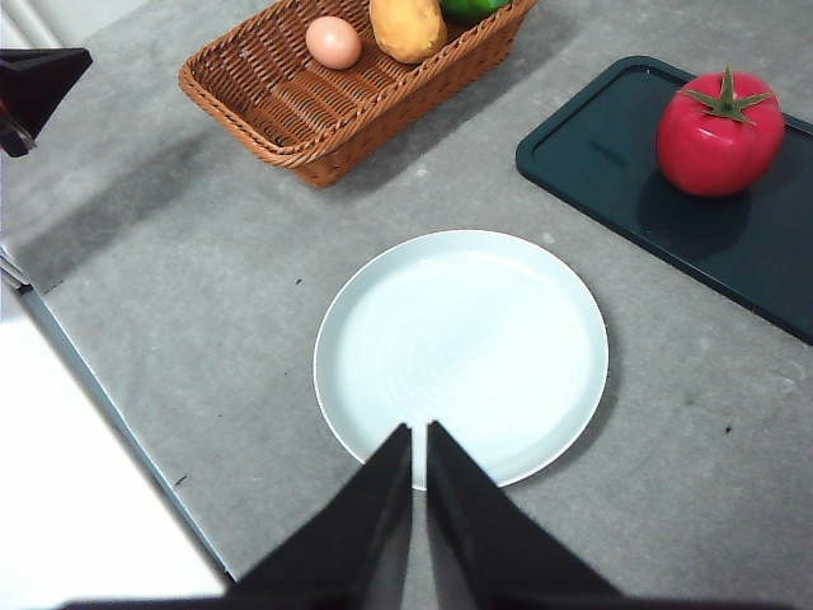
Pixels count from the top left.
To get the tomato at pixel (720,127) over to the pale egg-shaped fruit at pixel (332,38), would it have to go right or left in the image?
=> left
In the photo, does the plate at pixel (470,331) lie right or left of the dark tray at pixel (746,242)?
=> left
Considering the gripper fingers open to 10 centimetres, is the tomato at pixel (720,127) narrow enough to fit between them? Reply YES or NO.
=> YES
Depth from the camera, the tomato at pixel (720,127) as reference: is the pale egg-shaped fruit at pixel (332,38) closer or farther?
=> farther
with the dark tray at pixel (746,242) as reference, is the tomato at pixel (720,127) up or down in the image
=> up
Compared to the plate at pixel (470,331), is the pale egg-shaped fruit at pixel (332,38) down or up on screen?
=> up
